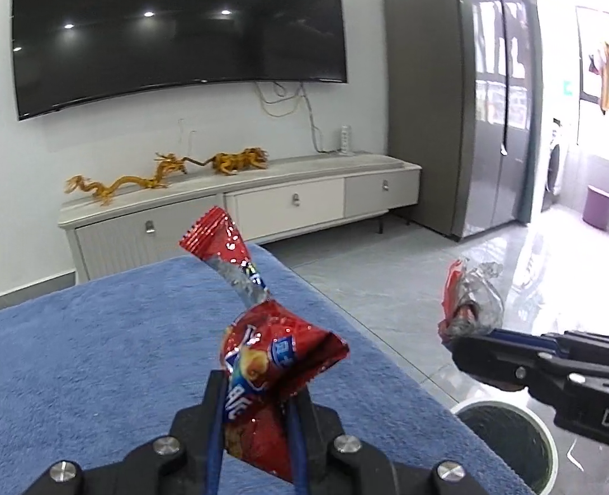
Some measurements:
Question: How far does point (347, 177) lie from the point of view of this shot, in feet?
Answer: 5.3

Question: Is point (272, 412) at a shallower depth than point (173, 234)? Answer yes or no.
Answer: Yes.

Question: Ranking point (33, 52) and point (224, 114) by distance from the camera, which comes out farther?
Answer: point (224, 114)

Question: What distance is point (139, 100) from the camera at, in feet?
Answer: 4.0

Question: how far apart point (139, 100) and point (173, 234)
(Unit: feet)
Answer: 2.0

